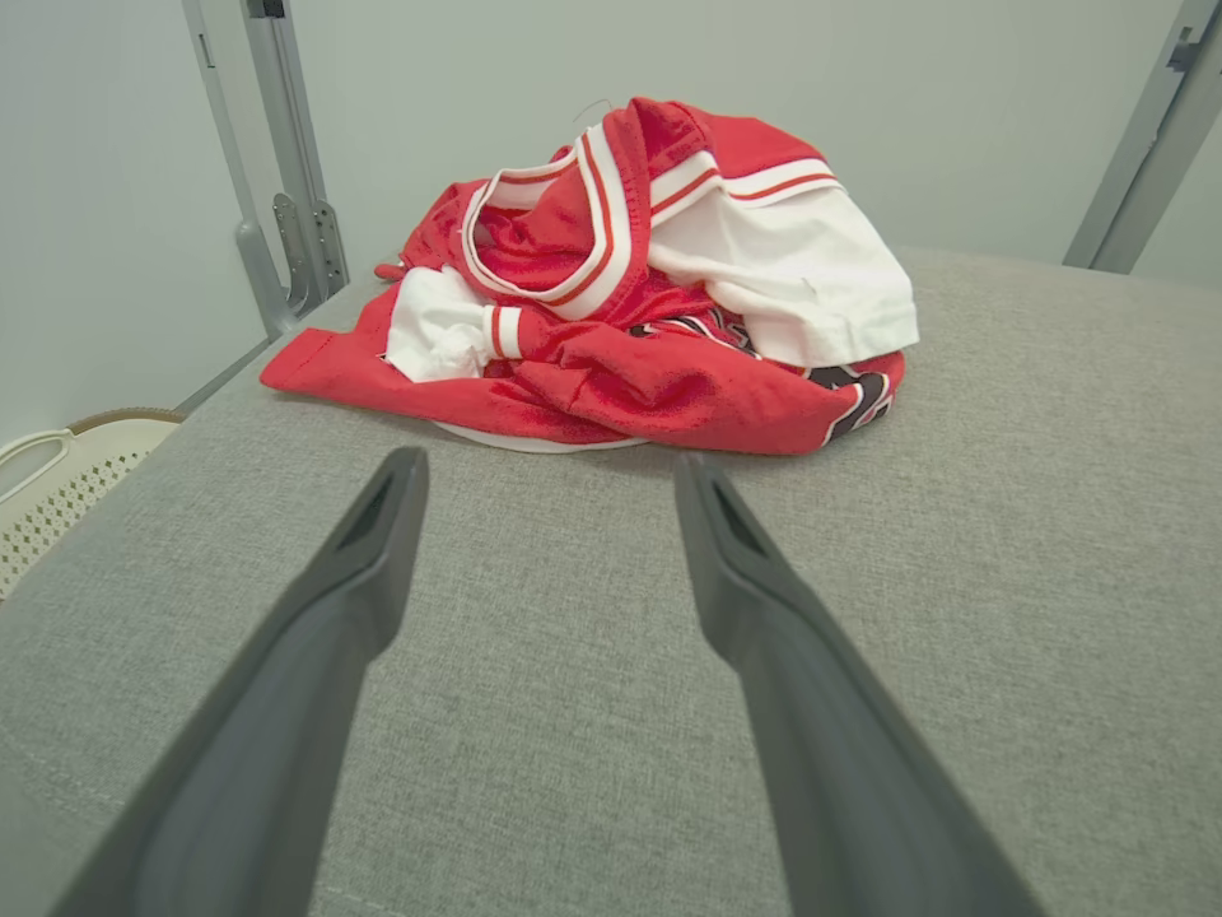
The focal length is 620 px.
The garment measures 0.14 m across.
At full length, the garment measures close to 0.30 m.
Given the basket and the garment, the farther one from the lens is the basket.
